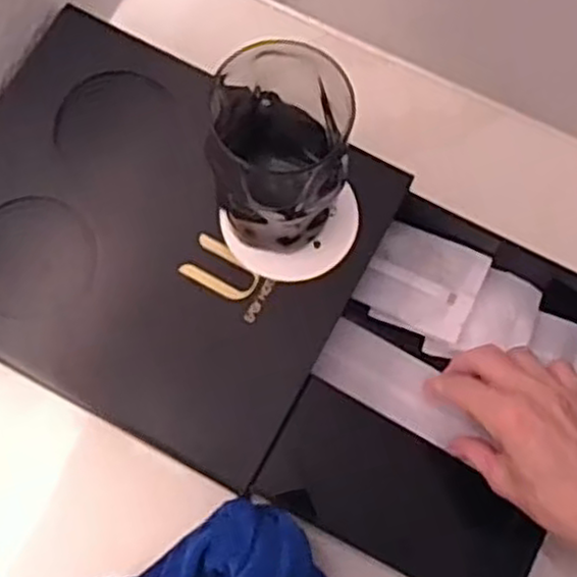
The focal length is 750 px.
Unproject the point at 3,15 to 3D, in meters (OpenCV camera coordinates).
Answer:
(-0.175, -0.167, 0.470)

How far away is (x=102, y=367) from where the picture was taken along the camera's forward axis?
0.44 metres

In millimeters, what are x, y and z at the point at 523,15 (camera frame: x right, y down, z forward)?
(152, -176, 505)

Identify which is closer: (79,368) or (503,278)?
(79,368)

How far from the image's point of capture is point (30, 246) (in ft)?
1.51

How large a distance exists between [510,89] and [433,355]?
0.21m

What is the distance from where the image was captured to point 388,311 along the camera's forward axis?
500 millimetres

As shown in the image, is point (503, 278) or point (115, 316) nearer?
point (115, 316)

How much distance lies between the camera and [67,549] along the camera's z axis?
719mm

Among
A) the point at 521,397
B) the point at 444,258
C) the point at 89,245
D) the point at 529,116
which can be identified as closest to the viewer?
the point at 521,397

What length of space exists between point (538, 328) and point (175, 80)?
292 mm

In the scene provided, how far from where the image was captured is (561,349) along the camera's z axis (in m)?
0.51

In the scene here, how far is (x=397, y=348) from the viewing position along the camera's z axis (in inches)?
19.88

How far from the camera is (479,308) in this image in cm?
49.9

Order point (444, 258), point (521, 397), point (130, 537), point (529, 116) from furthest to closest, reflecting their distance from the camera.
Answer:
point (130, 537)
point (529, 116)
point (444, 258)
point (521, 397)

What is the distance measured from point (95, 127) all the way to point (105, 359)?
0.15 metres

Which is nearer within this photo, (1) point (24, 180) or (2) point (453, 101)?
(1) point (24, 180)

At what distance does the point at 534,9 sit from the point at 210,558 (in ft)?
1.30

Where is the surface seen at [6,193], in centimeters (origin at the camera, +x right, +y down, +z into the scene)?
(-17.6, -5.9, 46.9)

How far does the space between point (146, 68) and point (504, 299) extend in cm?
28.2

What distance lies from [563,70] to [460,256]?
15.3 cm

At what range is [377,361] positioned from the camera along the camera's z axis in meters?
0.50

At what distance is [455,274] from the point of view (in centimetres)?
50.3
